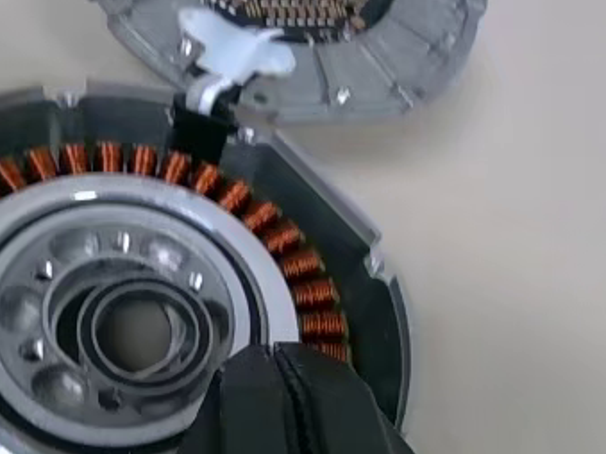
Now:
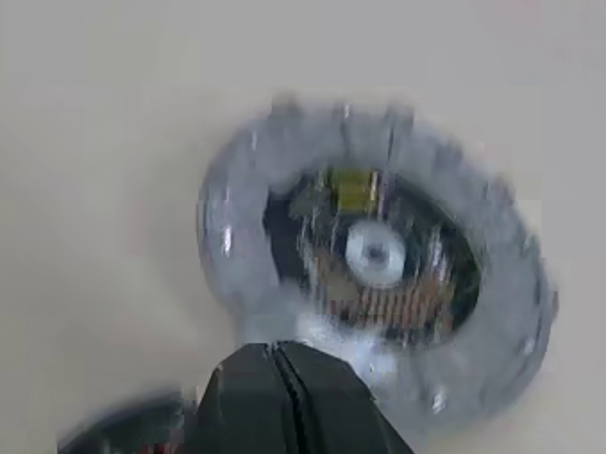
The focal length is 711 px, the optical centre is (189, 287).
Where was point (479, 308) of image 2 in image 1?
[397, 4]
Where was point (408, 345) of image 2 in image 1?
[314, 42]
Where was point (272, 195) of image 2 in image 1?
out of view
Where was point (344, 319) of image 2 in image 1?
[239, 14]
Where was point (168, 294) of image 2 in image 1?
[60, 32]
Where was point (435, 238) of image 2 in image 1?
out of view
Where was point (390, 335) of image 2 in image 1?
[294, 31]
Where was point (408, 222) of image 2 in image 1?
out of view
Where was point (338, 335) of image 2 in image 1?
[230, 28]
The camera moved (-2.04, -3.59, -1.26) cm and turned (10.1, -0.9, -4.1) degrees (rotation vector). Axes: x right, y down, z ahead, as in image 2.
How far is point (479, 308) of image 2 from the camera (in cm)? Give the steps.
Match in image 1: (397, 4)
Lens distortion: small
With the camera's turn undone = (397, 4) rotated by (-10.1, 0.9, 4.1) degrees = (413, 155)
Shift in y = 155 - 308 = -153 px
Pixels from centre = 155 - 287 = -132 px
Depth = (focal length · move down - pixels from centre · move ahead) / shift = (711 · (-3.59) - (-132) · (-1.26)) / (-153) = (-2552.49 - 166.32) / (-153) = -2718.81 / (-153) = 17.8 cm
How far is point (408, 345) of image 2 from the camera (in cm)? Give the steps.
Match in image 1: (314, 42)
Lens distortion: small
With the camera's turn undone = (314, 42) rotated by (-10.1, 0.9, 4.1) degrees = (332, 184)
Shift in y = 184 - 345 = -161 px
Pixels from centre = 184 - 287 = -103 px
Depth = (focal length · move down - pixels from centre · move ahead) / shift = (711 · (-3.59) - (-103) · (-1.26)) / (-161) = (-2552.49 - 129.78) / (-161) = -2682.27 / (-161) = 16.7 cm
